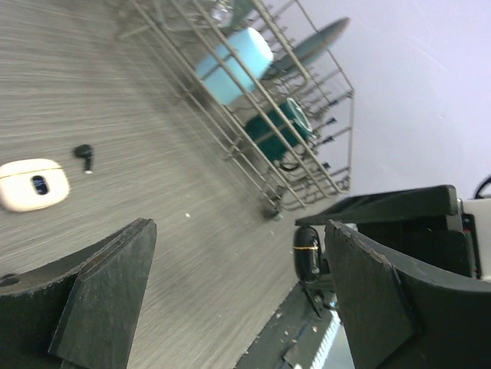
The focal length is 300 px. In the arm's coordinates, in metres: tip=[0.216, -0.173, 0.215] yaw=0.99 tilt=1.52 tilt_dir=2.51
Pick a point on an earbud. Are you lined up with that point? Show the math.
Earbud: pixel (84, 151)
Spot straight below the gripper: (72, 300)
Gap right in the image ≈ -0.038 m, ignoring height (the point only appears right of the landing spot because of the viewpoint)
Gap up in the image ≈ 0.143 m
Image right, in the arm's axes = (cos(yaw), sin(yaw)) = (cos(0.99), sin(0.99)) = (0.549, 0.836)
Image up, in the arm's axes = (-sin(yaw), cos(yaw)) = (-0.836, 0.549)
Move = gap right * image right + gap up * image up = -0.038 * (0.549, 0.836) + 0.143 * (-0.836, 0.549) = (-0.140, 0.047) m
Goal = tip + move = (0.216, -0.173) + (-0.140, 0.047) = (0.076, -0.126) m
Length of the move = sqrt((-0.140)^2 + 0.047^2) = 0.148 m
Lined up (within 0.02 m)? 0.148 >= 0.02, so no
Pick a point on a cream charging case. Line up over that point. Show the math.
Cream charging case: pixel (33, 184)
Spot straight below the gripper: (72, 300)
Gap right in the image ≈ -0.068 m
Gap up in the image ≈ 0.078 m
Image right, in the arm's axes = (cos(yaw), sin(yaw)) = (cos(0.99), sin(0.99)) = (0.549, 0.836)
Image up, in the arm's axes = (-sin(yaw), cos(yaw)) = (-0.836, 0.549)
Move = gap right * image right + gap up * image up = -0.068 * (0.549, 0.836) + 0.078 * (-0.836, 0.549) = (-0.103, -0.014) m
Goal = tip + move = (0.216, -0.173) + (-0.103, -0.014) = (0.113, -0.187) m
Length of the move = sqrt((-0.103)^2 + (-0.014)^2) = 0.104 m
Lined up before the move (within 0.02 m)? 0.104 >= 0.02, so no
